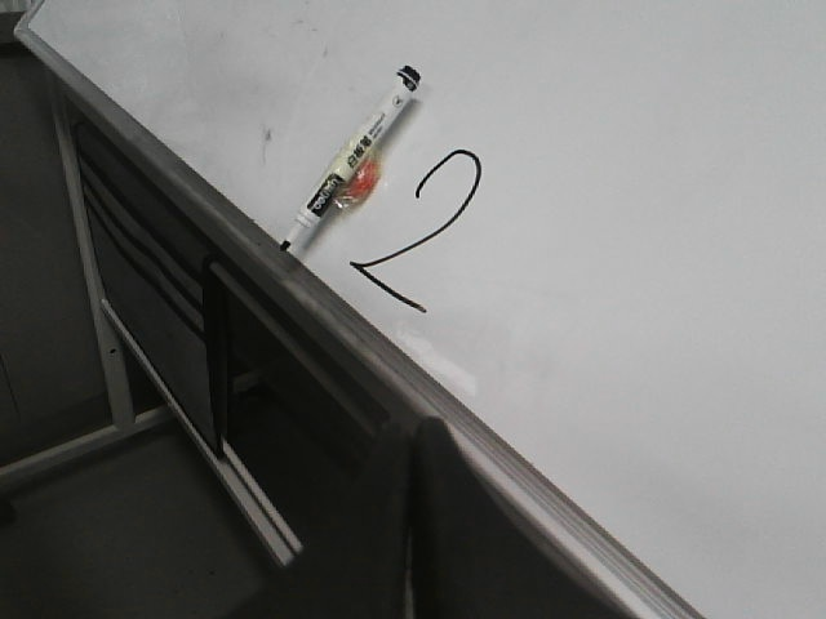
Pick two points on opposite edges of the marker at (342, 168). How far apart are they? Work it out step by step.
Real span: about 13.6 cm
Edge pixels: (284, 249), (415, 70)
Span in the image = sqrt((415 - 284)^2 + (249 - 70)^2) = 222 px
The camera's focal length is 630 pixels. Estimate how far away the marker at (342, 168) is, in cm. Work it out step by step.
Depth = focal length * real span / span in the image = 630 * 13.6 / 222 = 38.6 cm
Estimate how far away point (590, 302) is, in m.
0.302
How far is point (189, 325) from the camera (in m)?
0.716
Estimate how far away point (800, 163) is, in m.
0.273
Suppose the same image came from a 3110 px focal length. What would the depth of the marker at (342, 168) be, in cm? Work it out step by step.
Depth = focal length * real span / span in the image = 3110 * 13.6 / 222 = 190.5 cm
